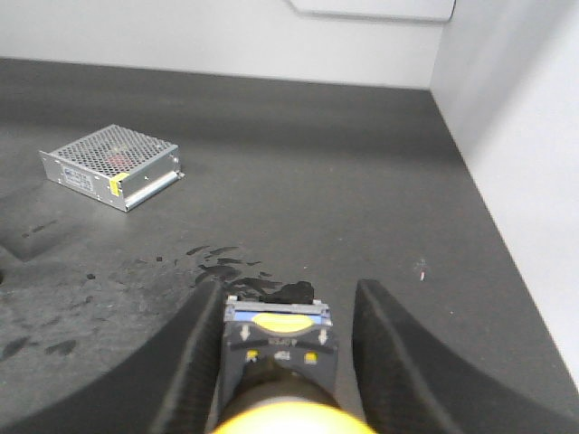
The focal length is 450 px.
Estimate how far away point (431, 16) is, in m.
0.779
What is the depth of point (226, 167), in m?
0.591
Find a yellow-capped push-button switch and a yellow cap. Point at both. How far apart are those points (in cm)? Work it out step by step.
Yellow-capped push-button switch: pixel (280, 323), depth ≈ 10.7 cm
Yellow cap: pixel (300, 418), depth ≈ 7.1 cm
Gap in the image plane ≈ 0.7 cm
Depth gap = 10.7 − 7.1 = 3.6 cm
Straight-line distance = √(gap in the image plane² + depth gap²) = √(0.7² + 3.6²) = 3.7 cm
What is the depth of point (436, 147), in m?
0.663
